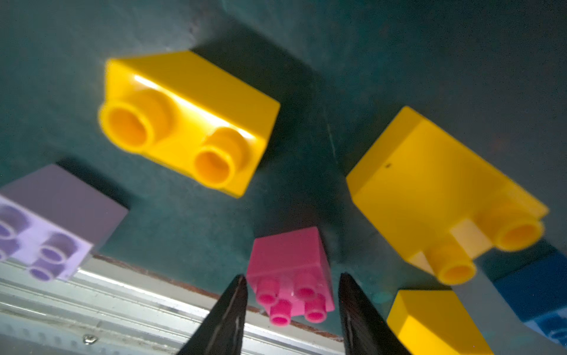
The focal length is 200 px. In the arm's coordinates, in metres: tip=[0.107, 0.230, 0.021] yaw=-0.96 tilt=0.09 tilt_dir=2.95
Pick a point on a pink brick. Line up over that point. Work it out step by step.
Pink brick: pixel (285, 255)
Spot straight below the gripper: (288, 288)
Error right in the image ≈ -0.001 m
Error up in the image ≈ 0.021 m
Image right, in the arm's axes = (cos(yaw), sin(yaw)) = (cos(-0.96), sin(-0.96)) = (0.574, -0.819)
Image up, in the arm's axes = (-sin(yaw), cos(yaw)) = (0.819, 0.574)
Move = error right × image right + error up × image up = -0.001 × (0.574, -0.819) + 0.021 × (0.819, 0.574) = (0.017, 0.013) m
Target = tip + move = (0.107, 0.230) + (0.017, 0.013) = (0.124, 0.243) m
Distance to move = √(0.017² + 0.013²) = 0.021 m
Already lined up (within 0.02 m)? 0.021 ≥ 0.02, so no
